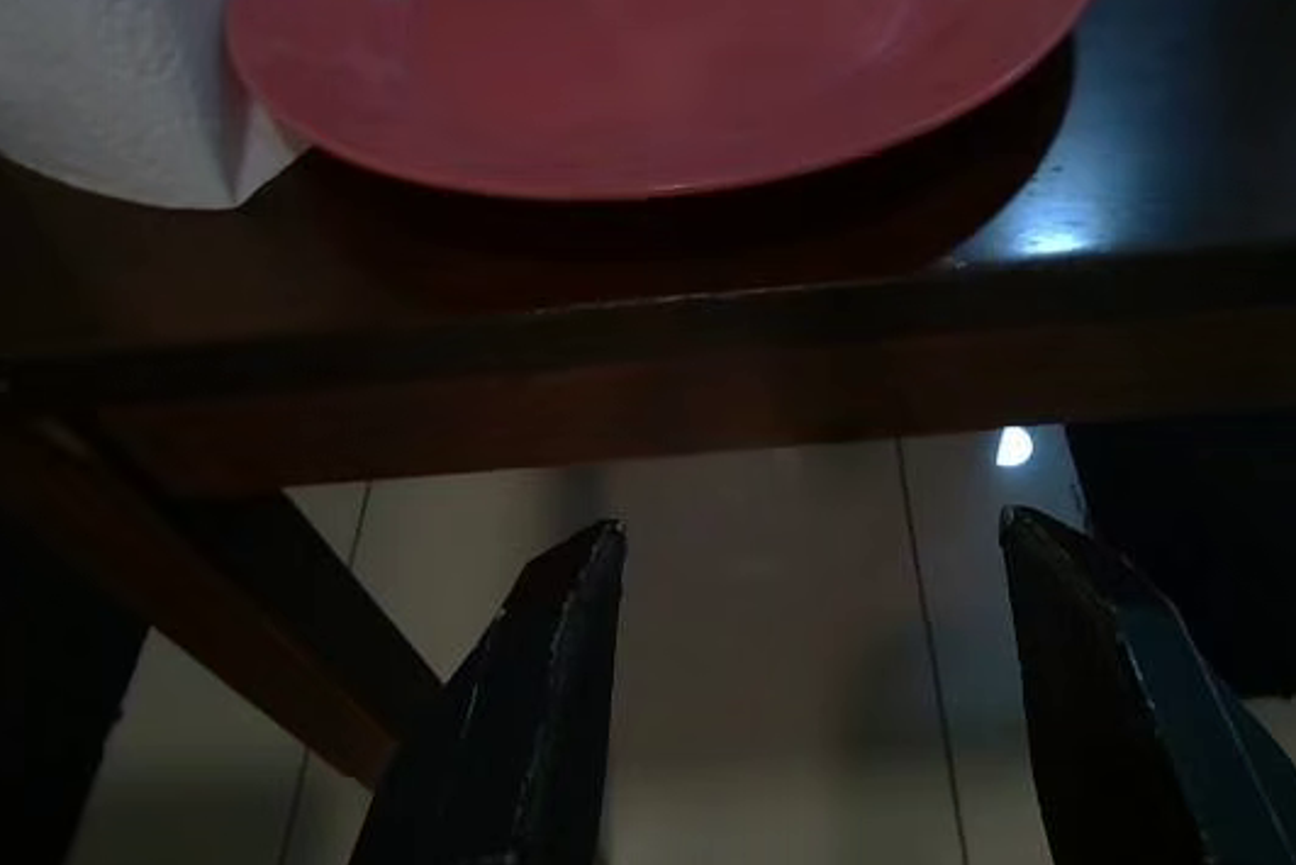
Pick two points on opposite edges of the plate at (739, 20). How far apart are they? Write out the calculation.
True size ≈ 19.0 cm
Edges: (227, 20), (1073, 20)
Apparent size = 1073 - 227 = 846 px
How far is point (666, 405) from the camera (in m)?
0.228
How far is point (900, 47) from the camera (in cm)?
24.1
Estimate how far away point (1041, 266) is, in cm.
19.9
